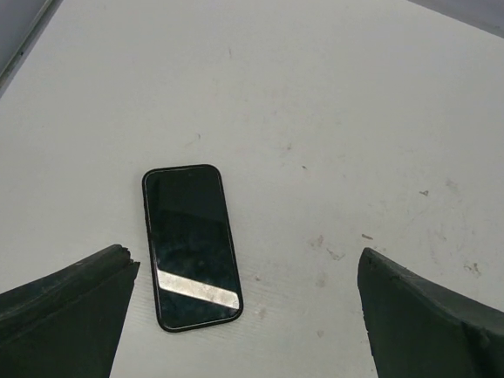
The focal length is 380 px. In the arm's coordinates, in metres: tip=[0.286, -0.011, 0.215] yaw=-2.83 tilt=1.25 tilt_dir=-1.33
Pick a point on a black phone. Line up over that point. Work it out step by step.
Black phone: at (199, 301)
Where the gripper would land: (207, 306)
Gap right in the image ~ -0.008 m
Gap up in the image ~ 0.005 m
Image right, in the arm's axes = (cos(yaw), sin(yaw)) = (cos(-2.83), sin(-2.83)) = (-0.952, -0.307)
Image up, in the arm's axes = (-sin(yaw), cos(yaw)) = (0.307, -0.952)
Move = gap right * image right + gap up * image up = -0.008 * (-0.952, -0.307) + 0.005 * (0.307, -0.952) = (0.009, -0.002) m
New position = tip + move = (0.286, -0.011) + (0.009, -0.002) = (0.295, -0.013) m
Length of the move = sqrt(0.009**2 + (-0.002)**2) = 0.009 m
Lined up before the move (within 0.02 m)? 0.009 < 0.02, so yes
